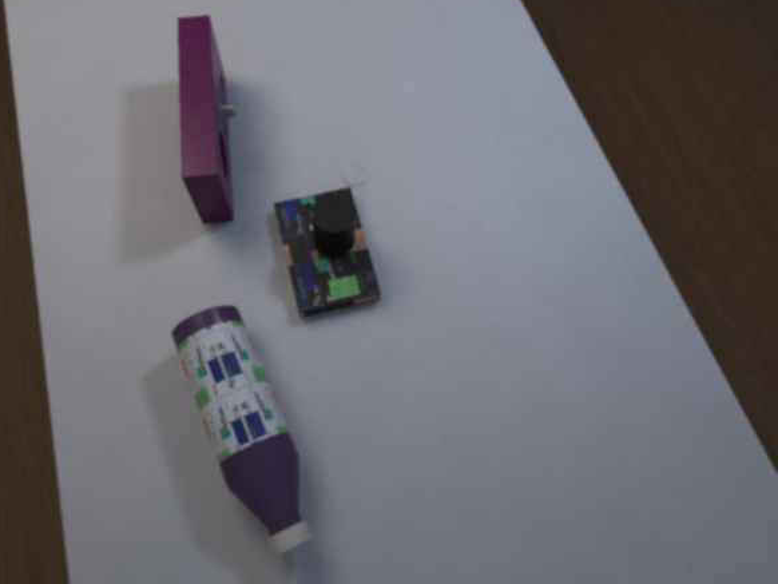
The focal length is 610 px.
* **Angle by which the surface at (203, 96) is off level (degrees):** 0
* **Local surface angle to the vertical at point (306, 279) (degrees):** 90
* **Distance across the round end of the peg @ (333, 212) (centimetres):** 3.8
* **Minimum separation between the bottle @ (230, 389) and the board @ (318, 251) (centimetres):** 4.8
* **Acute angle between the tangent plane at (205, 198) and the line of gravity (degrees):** 0
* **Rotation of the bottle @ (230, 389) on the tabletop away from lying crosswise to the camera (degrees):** 64
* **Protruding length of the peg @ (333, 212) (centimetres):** 5.4
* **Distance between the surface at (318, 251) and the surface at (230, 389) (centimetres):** 15.5
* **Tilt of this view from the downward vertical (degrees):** 21
